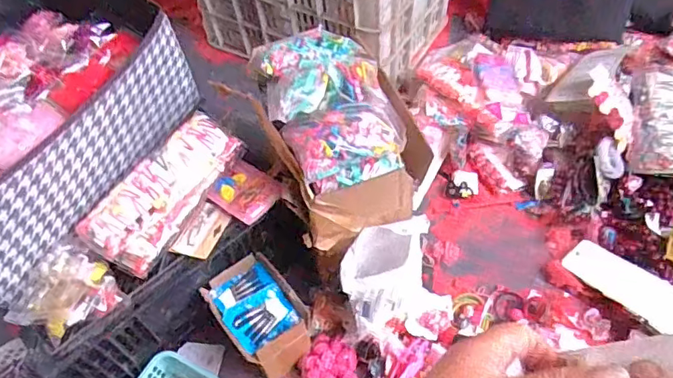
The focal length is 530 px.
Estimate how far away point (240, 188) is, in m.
0.726
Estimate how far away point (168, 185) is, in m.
0.671
